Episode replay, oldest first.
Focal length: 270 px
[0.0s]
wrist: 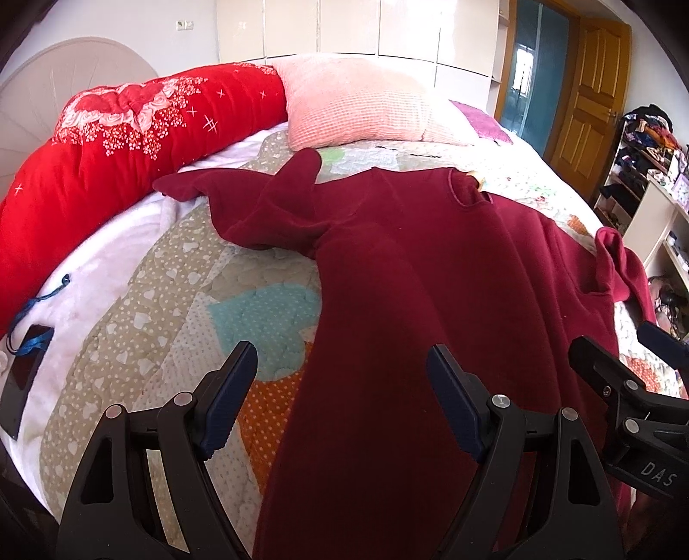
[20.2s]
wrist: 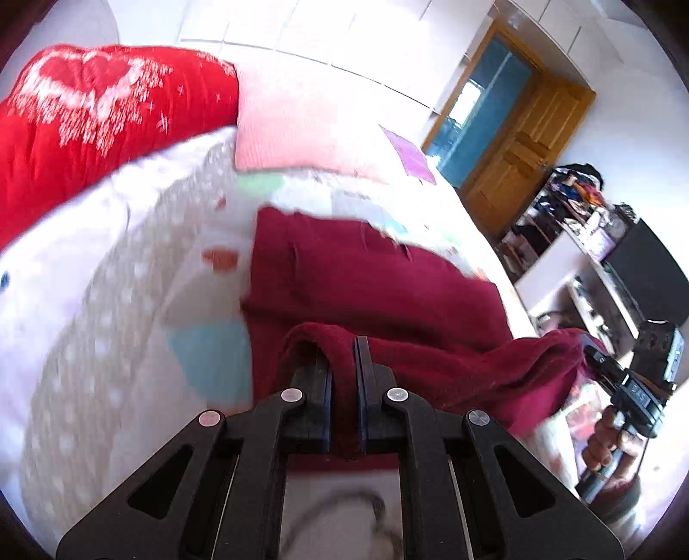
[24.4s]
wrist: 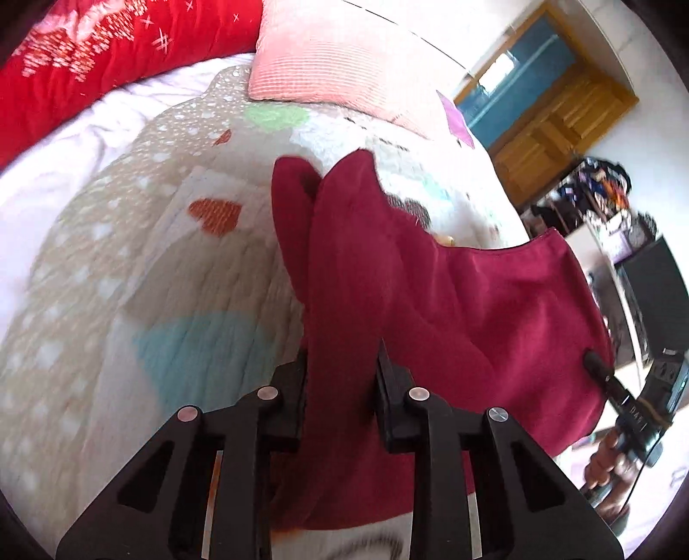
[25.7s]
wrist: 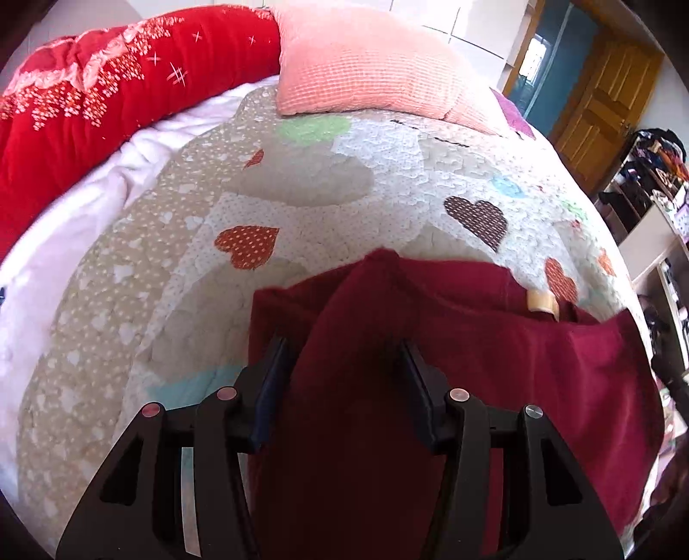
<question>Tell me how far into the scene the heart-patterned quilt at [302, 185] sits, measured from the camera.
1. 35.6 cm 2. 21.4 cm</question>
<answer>2</answer>
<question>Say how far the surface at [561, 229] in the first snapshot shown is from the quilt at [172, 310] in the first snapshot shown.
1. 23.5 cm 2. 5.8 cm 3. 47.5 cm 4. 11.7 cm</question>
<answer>3</answer>
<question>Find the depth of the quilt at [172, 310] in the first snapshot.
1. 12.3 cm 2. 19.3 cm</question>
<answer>2</answer>
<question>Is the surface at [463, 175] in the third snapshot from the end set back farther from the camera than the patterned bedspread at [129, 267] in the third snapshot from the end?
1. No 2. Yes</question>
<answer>2</answer>
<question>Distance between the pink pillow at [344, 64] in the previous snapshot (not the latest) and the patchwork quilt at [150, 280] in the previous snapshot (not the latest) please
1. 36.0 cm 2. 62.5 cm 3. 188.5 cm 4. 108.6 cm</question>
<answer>1</answer>
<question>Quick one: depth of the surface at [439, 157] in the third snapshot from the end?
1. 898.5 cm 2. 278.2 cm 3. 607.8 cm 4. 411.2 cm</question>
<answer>2</answer>
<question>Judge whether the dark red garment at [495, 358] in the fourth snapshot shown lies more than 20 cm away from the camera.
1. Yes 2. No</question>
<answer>2</answer>
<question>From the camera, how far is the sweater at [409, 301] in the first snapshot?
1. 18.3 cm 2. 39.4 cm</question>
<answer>1</answer>
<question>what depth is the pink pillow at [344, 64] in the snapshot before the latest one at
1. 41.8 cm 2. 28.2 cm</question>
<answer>2</answer>
